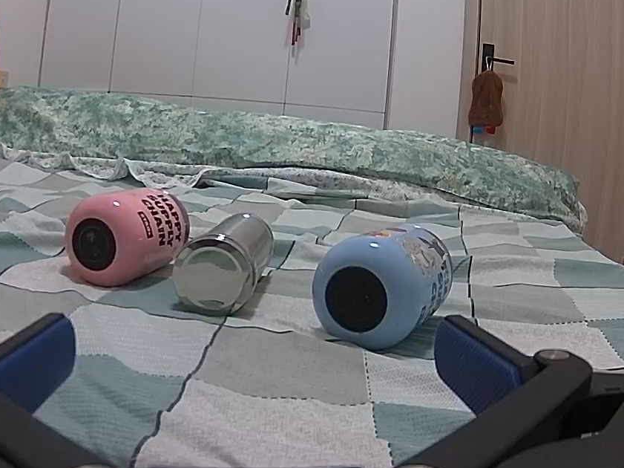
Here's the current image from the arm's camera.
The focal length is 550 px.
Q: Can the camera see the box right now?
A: nope
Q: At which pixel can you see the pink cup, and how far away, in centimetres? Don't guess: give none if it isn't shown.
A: (127,239), 45.3 cm
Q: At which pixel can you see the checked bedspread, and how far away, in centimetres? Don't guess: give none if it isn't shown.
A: (294,395), 27.6 cm
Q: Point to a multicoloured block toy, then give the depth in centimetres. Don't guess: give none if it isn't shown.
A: none
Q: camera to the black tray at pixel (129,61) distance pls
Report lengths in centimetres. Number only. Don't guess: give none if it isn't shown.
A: none
